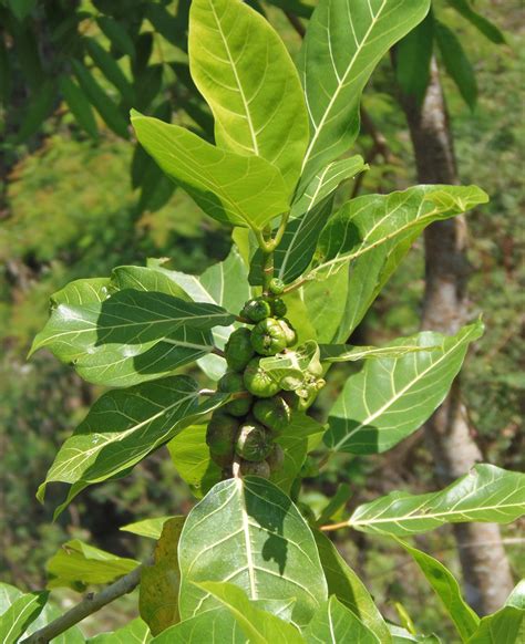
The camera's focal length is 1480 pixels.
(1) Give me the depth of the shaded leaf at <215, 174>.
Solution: 74.5 cm
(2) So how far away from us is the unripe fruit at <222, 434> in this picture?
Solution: 80.9 cm
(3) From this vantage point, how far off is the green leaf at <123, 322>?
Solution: 82.1 cm
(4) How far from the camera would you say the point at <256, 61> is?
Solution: 77.0 cm
